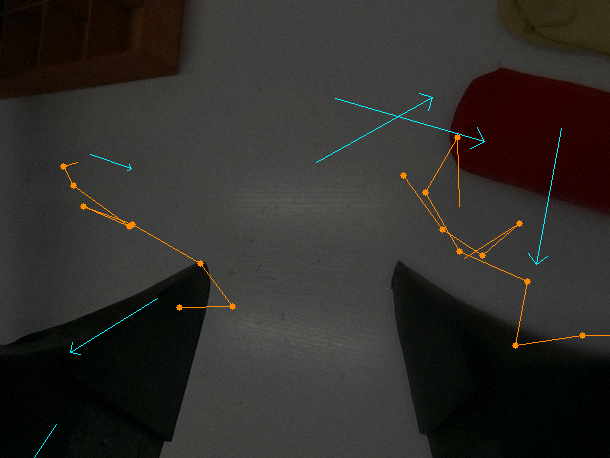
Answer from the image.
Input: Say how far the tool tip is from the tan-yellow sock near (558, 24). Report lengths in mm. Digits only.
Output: 264
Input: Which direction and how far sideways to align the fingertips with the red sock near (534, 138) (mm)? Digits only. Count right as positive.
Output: 163
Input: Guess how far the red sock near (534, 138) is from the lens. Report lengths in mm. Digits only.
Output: 267
